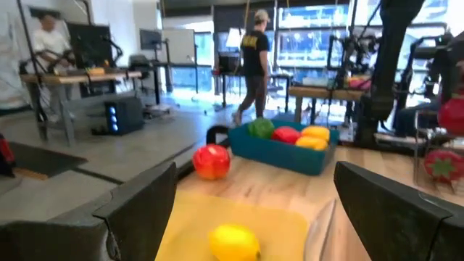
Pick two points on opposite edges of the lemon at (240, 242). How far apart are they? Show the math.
Actual size ≈ 6.0 cm
Endpoints: (209, 242), (258, 242)
Size in the image = 258 - 209 = 49 px
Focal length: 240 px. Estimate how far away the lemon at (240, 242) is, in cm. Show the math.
Distance = focal length · actual size / size in the image = 240 · 6.0 / 49 = 29.4 cm
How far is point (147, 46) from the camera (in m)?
4.287
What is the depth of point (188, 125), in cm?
392.1
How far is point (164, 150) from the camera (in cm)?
288.3
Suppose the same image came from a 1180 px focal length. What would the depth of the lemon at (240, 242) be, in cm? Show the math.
Distance = focal length · actual size / size in the image = 1180 · 6.0 / 49 = 144.5 cm
